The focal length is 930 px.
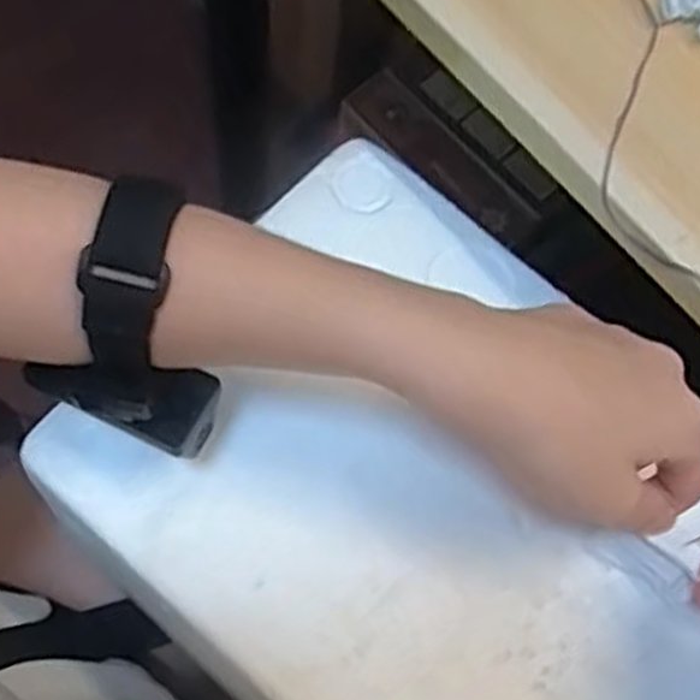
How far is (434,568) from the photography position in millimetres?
376

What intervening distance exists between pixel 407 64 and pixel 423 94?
3.8 centimetres

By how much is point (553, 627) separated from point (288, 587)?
0.358 ft

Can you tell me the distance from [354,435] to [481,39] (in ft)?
0.548

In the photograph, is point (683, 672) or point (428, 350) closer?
point (428, 350)

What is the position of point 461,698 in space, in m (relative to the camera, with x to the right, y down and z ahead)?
(0.044, 0.137, 0.358)

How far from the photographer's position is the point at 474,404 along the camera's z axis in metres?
0.302

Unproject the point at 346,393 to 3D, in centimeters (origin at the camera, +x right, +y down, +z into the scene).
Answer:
(-0.2, 2.0, 40.5)

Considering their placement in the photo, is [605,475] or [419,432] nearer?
[605,475]

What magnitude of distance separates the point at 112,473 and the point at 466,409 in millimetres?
156

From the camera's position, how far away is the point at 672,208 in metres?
0.377

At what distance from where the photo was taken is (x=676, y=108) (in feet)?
1.284

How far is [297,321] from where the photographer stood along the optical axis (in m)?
0.293

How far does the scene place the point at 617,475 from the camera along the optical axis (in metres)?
0.317

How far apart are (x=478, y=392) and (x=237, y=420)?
12.6 centimetres

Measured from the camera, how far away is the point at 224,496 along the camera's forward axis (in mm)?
377

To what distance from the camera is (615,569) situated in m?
0.387

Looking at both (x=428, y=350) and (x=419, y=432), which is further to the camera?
(x=419, y=432)

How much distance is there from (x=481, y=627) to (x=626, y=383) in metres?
0.119

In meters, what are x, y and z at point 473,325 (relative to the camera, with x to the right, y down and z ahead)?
(0.040, -0.007, 0.311)

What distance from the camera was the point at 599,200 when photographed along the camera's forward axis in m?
0.380

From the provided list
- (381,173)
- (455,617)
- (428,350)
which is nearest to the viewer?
(428,350)

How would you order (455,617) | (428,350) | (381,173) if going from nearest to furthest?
(428,350)
(455,617)
(381,173)
